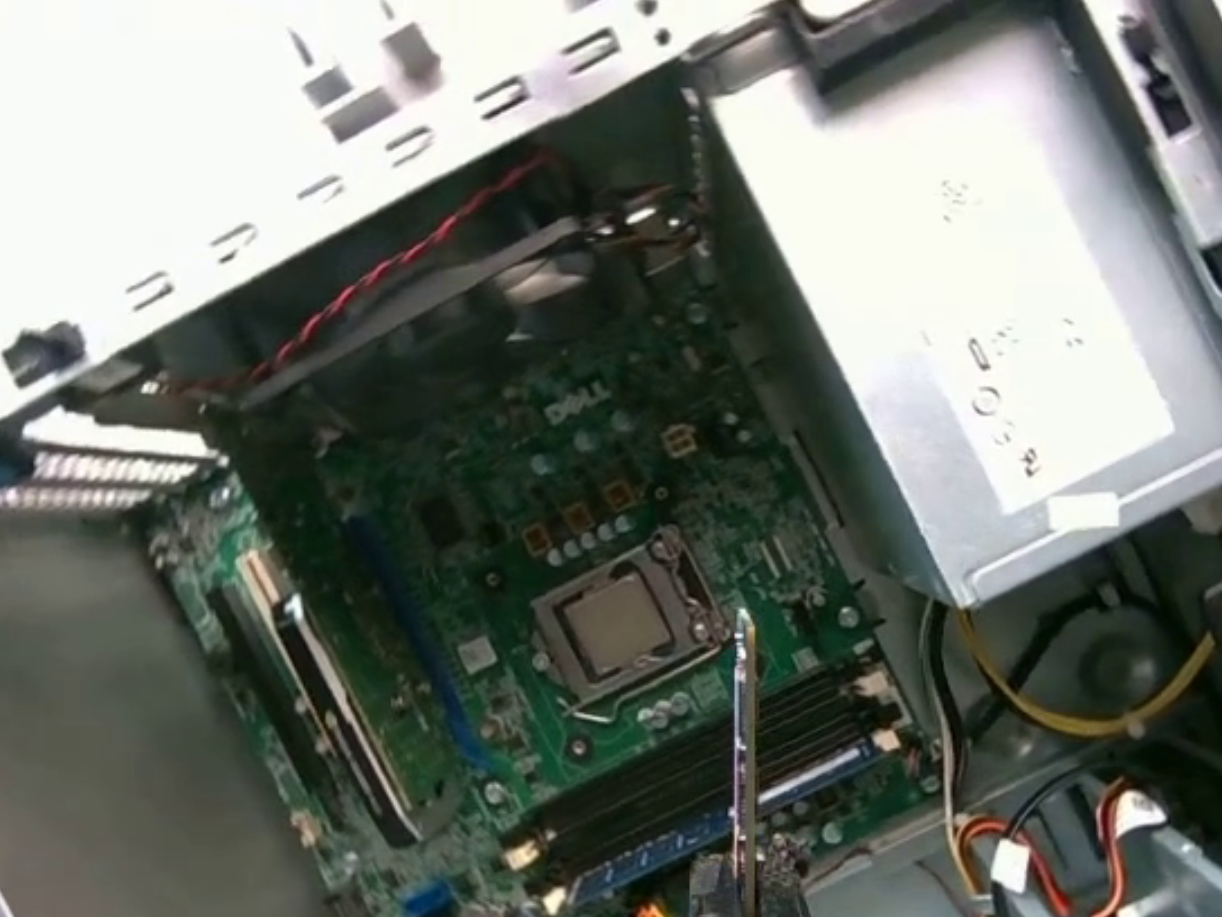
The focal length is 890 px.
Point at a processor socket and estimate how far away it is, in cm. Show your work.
Position in the image: (639, 616)
Opposite edges: (551, 657), (704, 581)
Apparent size = √((704 - 551)² + (657 - 581)²) = 171 px
True size ≈ 6.7 cm
Depth = focal length × true size / apparent size = 890 × 6.7 / 171 = 34.9 cm
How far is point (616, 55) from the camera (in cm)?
19.0
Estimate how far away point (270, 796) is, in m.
0.357
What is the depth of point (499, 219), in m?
0.205
